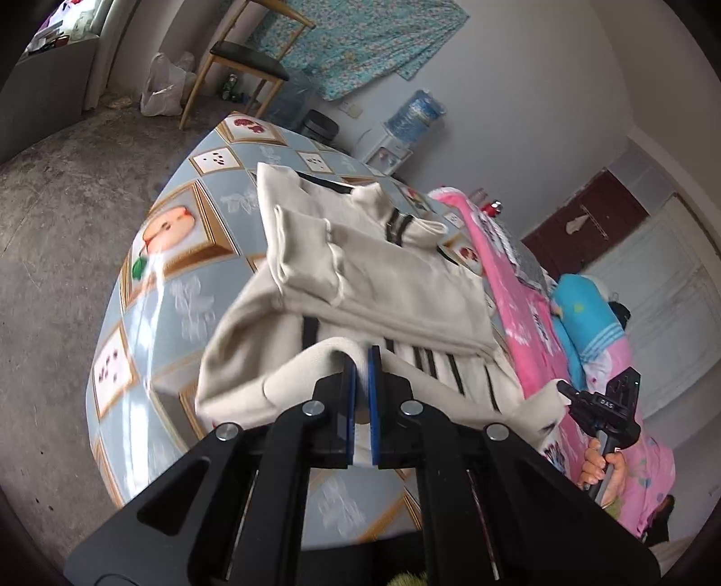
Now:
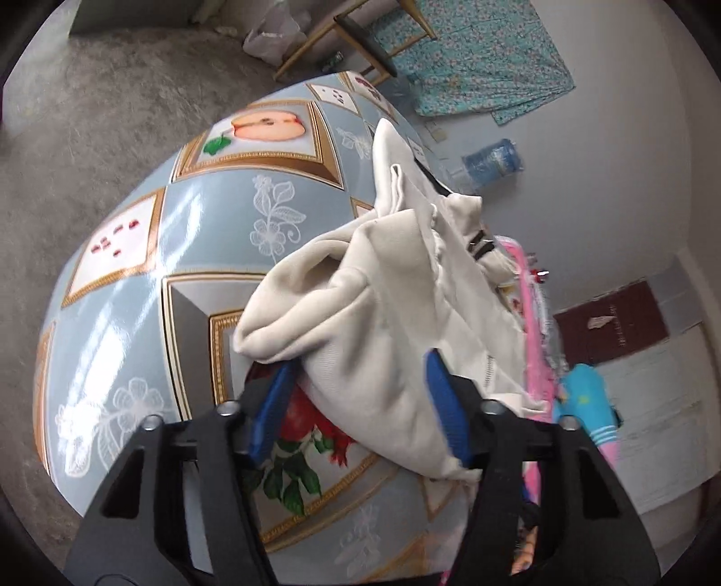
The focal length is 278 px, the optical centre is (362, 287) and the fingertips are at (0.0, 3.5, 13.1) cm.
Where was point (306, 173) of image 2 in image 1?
[204, 261]
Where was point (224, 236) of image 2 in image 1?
[167, 342]
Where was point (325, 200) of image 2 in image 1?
[225, 274]
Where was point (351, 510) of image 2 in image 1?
[320, 485]
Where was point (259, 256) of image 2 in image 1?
[192, 343]
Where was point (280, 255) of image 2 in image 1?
[205, 337]
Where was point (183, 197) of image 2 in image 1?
[134, 325]
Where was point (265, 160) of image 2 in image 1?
[173, 268]
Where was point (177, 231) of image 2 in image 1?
[141, 350]
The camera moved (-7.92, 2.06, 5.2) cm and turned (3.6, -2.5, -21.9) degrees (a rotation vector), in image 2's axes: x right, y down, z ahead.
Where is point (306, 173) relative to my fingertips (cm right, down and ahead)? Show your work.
In image 1: (204, 261)
Lens distortion: too large to triangulate
Depth: about 18.2 cm
Right of the camera: about -3.9 cm
Down from the camera: about -8.0 cm
From the fingertips = (right, down, depth) - fingertips = (-3.9, -8.0, 18.2) - (0.0, 3.5, 13.1) = (-3.9, -11.5, 5.1) cm
If I closed now, would that point be between the fingertips? no
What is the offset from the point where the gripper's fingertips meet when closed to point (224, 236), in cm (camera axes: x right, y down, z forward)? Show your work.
In image 1: (167, 342)
Lens distortion: too large to triangulate
Depth: about 12.4 cm
Right of the camera: about -6.8 cm
Down from the camera: about -2.5 cm
From the fingertips = (right, down, depth) - fingertips = (-6.8, -2.5, 12.4) - (0.0, 3.5, 13.1) = (-6.8, -6.0, -0.7) cm
If I closed now, would that point be between the fingertips? no
